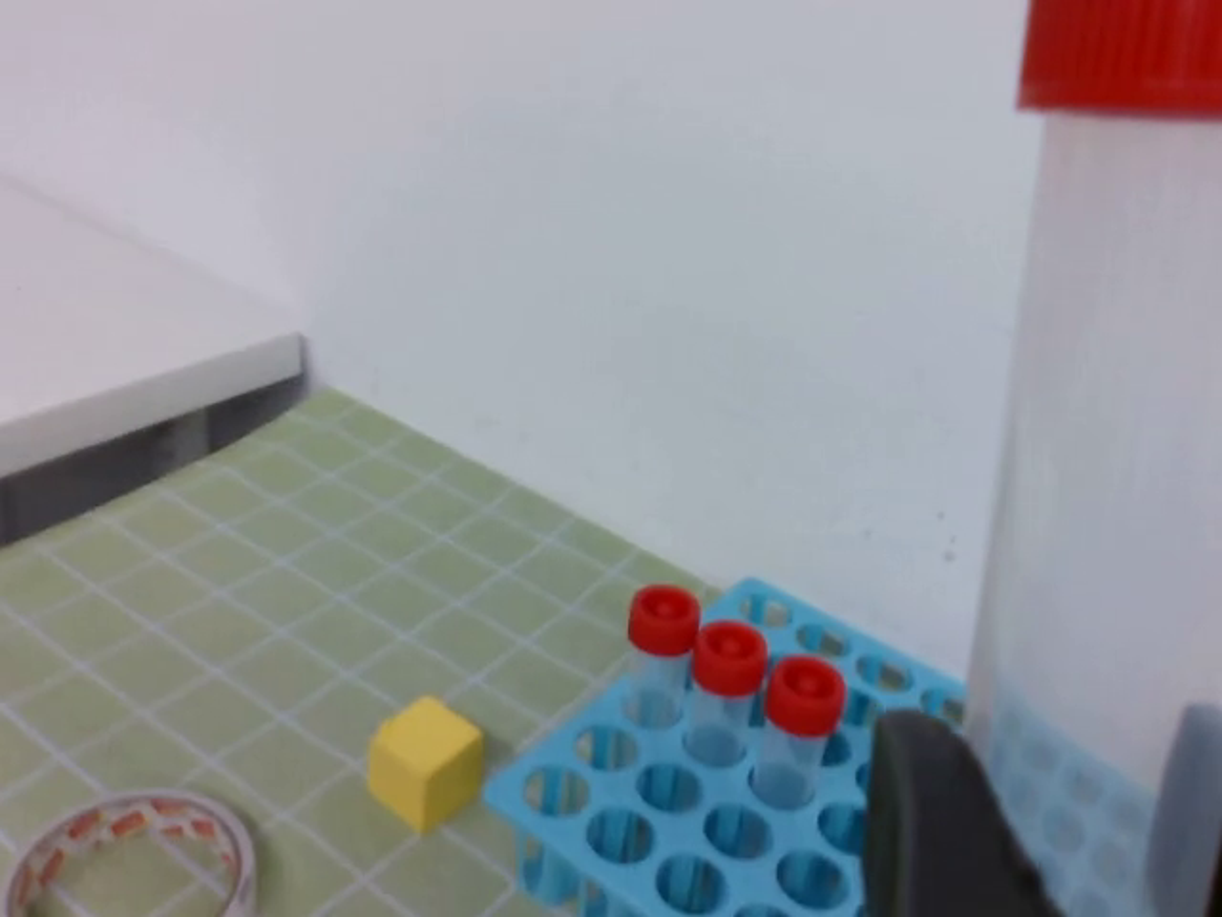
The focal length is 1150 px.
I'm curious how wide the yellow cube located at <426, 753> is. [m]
Close to 0.055 meters.
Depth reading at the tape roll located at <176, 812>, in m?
0.510 meters from the camera.
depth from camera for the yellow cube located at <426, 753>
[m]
0.518 meters or so.
